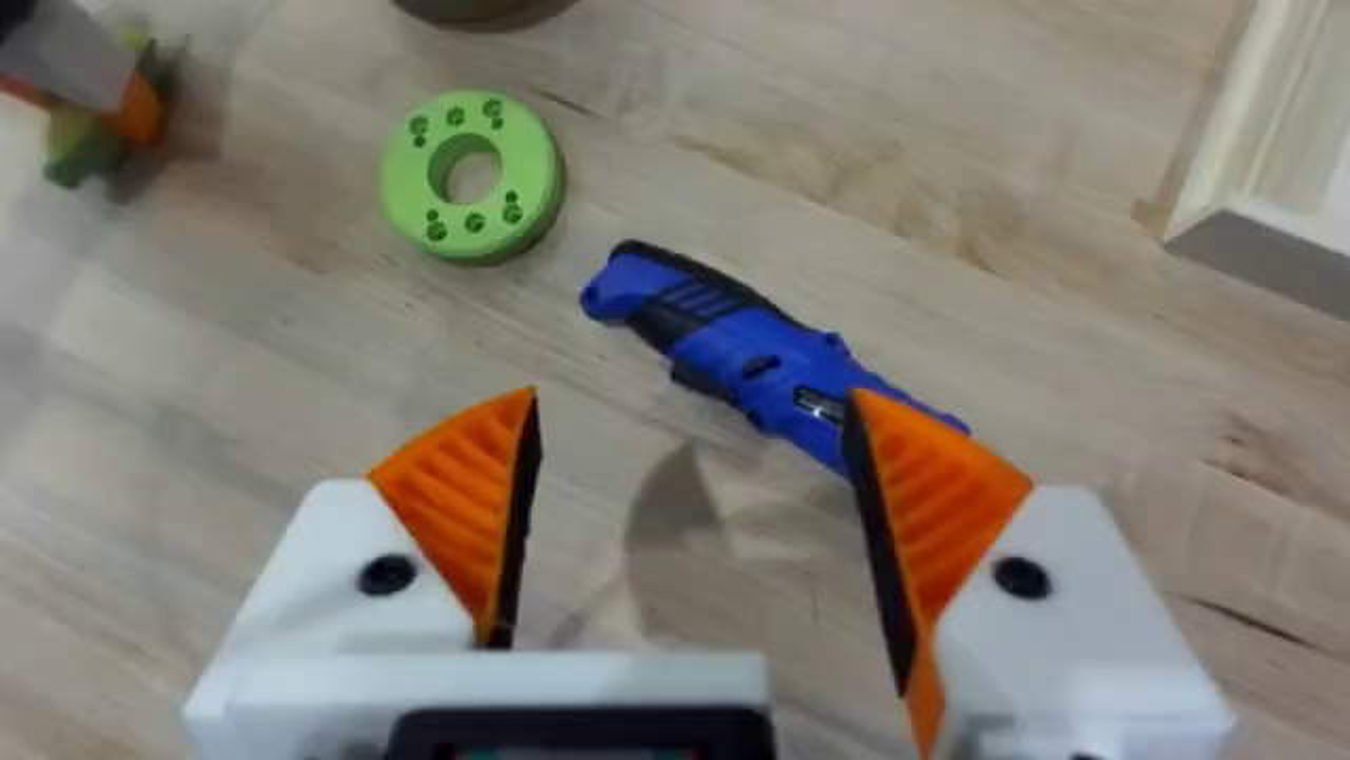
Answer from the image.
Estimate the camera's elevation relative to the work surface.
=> 371 millimeters.
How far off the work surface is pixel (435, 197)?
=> 21 millimeters.
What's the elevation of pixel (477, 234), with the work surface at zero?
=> 21 millimeters.
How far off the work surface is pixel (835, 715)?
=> 0 millimeters.
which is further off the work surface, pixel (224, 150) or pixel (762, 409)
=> Pixel (762, 409).
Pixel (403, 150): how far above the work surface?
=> 21 millimeters.
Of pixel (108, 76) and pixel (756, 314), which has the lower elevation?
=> Pixel (756, 314).
